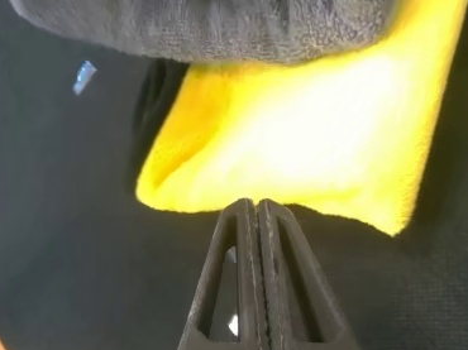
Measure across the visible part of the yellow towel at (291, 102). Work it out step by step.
Physical span ≈ 10.5 cm
Edges: (181, 90), (435, 118)
Span in the image = √((435 - 181)² + (118 - 90)²) = 256 px
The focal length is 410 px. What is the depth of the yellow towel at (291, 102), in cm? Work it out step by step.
Depth = focal length × physical span / span in the image = 410 × 10.5 / 256 = 16.8 cm
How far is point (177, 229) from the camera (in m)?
0.243
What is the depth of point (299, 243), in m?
0.107
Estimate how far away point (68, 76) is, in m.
0.328
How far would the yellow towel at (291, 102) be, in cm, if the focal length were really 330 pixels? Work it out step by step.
Depth = focal length × physical span / span in the image = 330 × 10.5 / 256 = 13.5 cm
